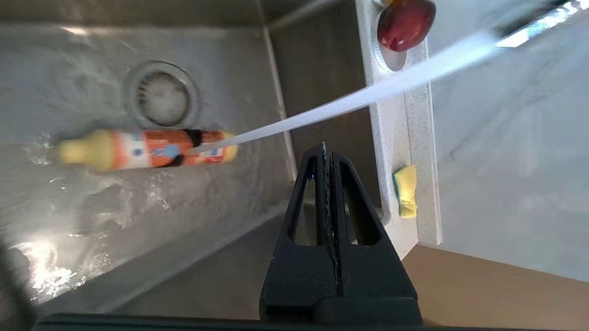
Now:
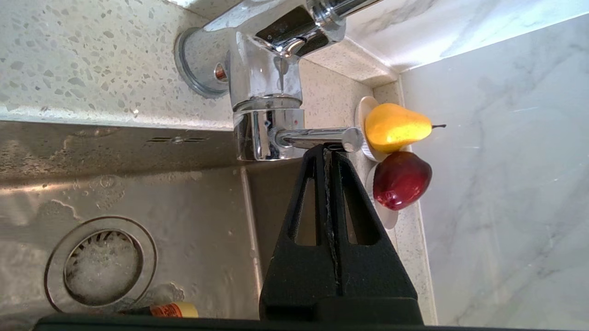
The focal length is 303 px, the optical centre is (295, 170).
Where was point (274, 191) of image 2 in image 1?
[293, 47]
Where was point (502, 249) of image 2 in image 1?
[497, 84]
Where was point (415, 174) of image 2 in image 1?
[418, 13]
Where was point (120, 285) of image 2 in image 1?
[178, 114]
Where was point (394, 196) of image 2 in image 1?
[396, 35]
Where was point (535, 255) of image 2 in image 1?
[525, 86]
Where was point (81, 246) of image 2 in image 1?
[144, 81]
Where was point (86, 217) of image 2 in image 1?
[142, 58]
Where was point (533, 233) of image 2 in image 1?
[527, 64]
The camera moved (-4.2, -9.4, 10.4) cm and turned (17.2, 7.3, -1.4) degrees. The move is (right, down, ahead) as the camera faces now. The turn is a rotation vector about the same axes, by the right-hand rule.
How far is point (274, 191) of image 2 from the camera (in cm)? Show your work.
Same point in image 1: (293, 47)
Lens distortion: small
With the camera's turn undone = (293, 47) rotated by (-17.2, -7.3, 1.4) degrees = (257, 143)
Shift in y = 143 - 191 = -48 px
Pixels from centre = 143 - 170 = -27 px
Depth = (focal length * move down - pixels from centre * move ahead) / shift = (303 * (-9.4) - (-27) * 10.4) / (-48) = (-2848.2 - (-280.8)) / (-48) = -2567.4 / (-48) = 53.5 cm
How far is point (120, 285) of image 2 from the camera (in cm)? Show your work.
Same point in image 1: (178, 114)
Lens distortion: small
With the camera's turn undone = (178, 114) rotated by (-17.2, -7.3, 1.4) degrees = (133, 202)
Shift in y = 202 - 285 = -83 px
Pixels from centre = 202 - 170 = 32 px
Depth = (focal length * move down - pixels from centre * move ahead) / shift = (303 * (-9.4) - 32 * 10.4) / (-83) = (-2848.2 - 332.8) / (-83) = -3181 / (-83) = 38.3 cm
